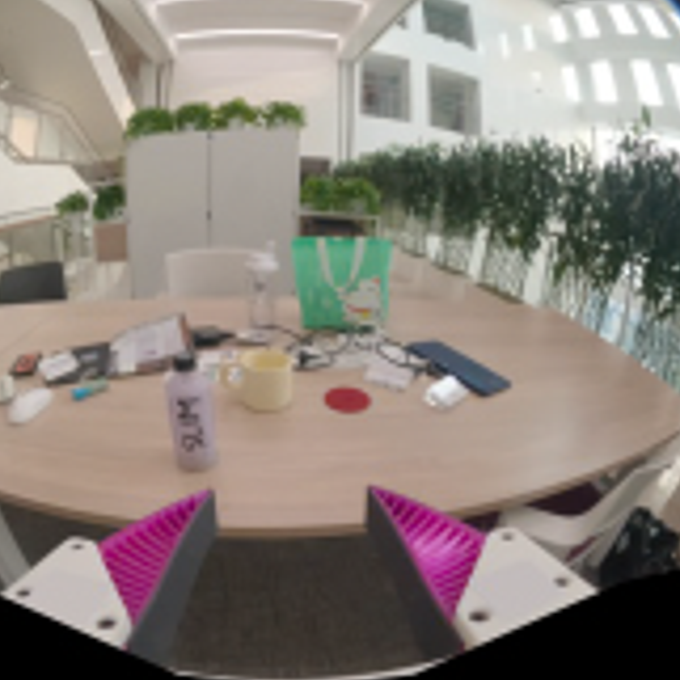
long oval wooden table position in the image:
x=458, y=424
